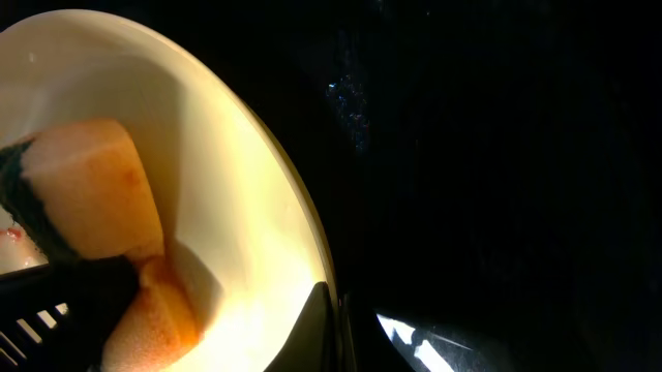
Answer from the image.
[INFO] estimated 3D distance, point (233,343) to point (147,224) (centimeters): 5.4
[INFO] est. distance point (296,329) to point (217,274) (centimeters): 6.5
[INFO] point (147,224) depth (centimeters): 12.0
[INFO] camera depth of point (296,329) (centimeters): 6.8
